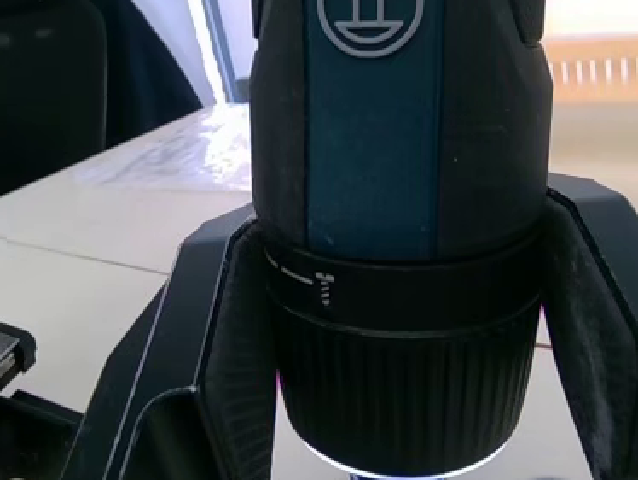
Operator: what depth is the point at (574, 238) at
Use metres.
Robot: Roughly 0.074 metres from the viewpoint.
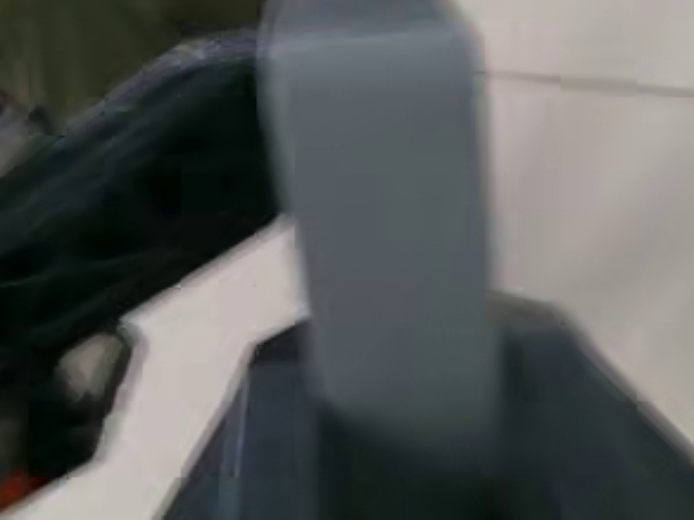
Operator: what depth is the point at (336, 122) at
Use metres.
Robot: Roughly 0.067 metres from the viewpoint.
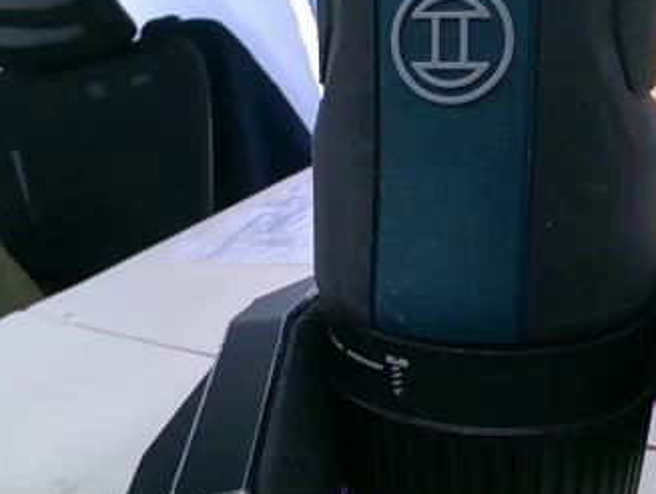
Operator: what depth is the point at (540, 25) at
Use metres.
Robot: Roughly 0.067 metres from the viewpoint.
